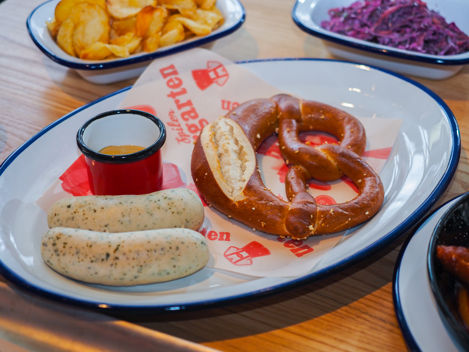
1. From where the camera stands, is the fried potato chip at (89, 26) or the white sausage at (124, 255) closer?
The white sausage, it seems.
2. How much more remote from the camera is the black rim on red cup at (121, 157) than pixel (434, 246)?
It's 0.062 m farther away.
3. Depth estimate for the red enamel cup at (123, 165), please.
0.410 m.
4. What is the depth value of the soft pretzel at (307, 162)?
Somewhere near 0.467 m.
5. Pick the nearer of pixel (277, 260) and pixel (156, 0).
That would be pixel (277, 260).
